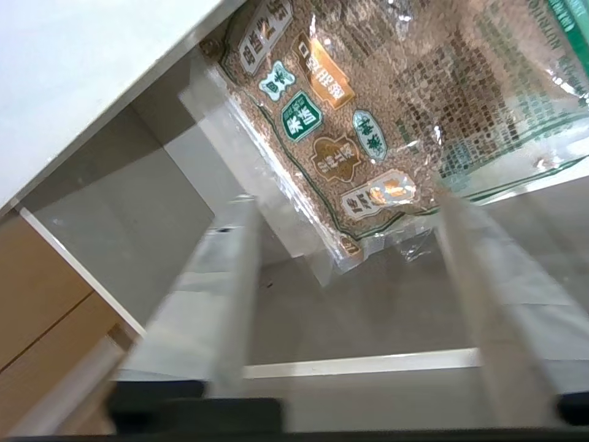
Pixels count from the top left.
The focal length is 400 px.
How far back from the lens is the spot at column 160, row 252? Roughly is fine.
0.41m

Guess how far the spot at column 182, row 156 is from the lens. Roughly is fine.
0.45m

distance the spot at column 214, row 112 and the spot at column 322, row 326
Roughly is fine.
0.23m

